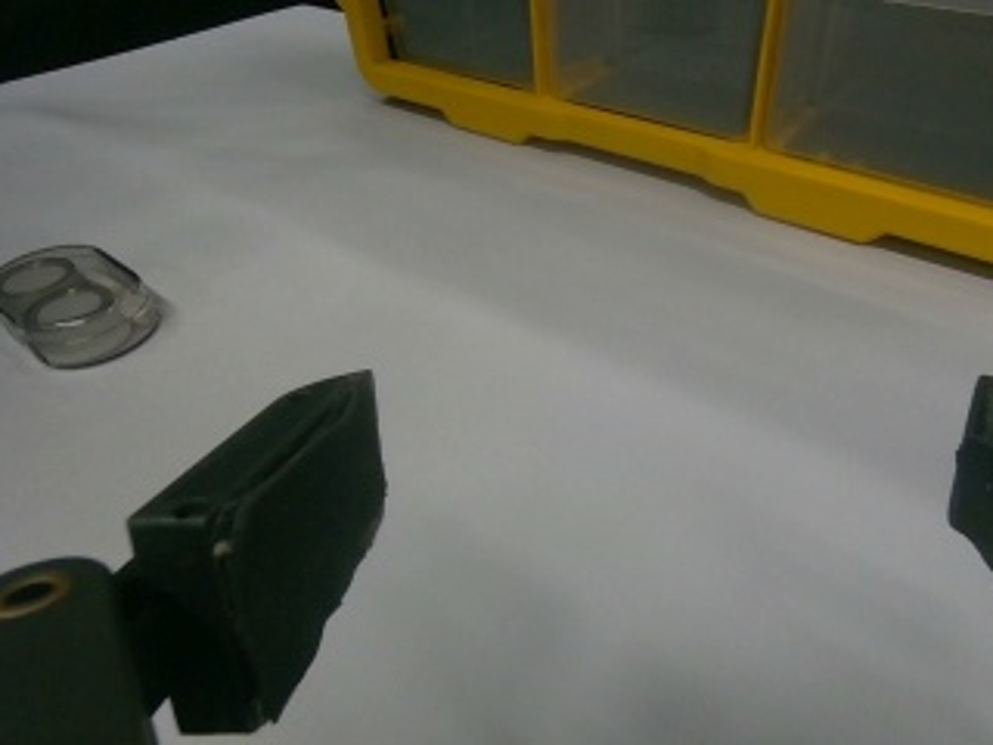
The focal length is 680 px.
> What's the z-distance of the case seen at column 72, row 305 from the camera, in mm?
233
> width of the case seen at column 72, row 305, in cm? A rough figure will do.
4
